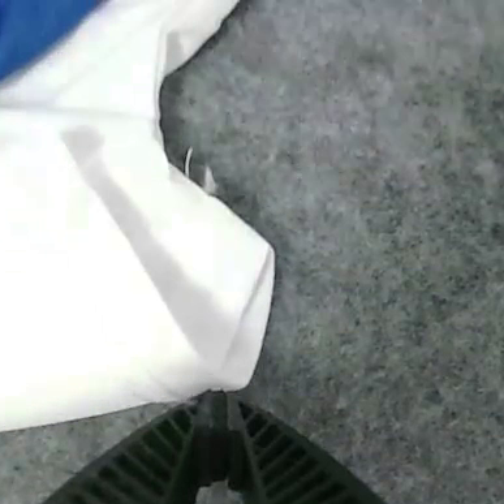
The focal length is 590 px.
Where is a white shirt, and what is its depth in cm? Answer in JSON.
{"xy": [33, 300], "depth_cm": 12.9}
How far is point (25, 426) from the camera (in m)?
0.134
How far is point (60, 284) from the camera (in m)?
0.129
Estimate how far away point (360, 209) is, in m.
0.142
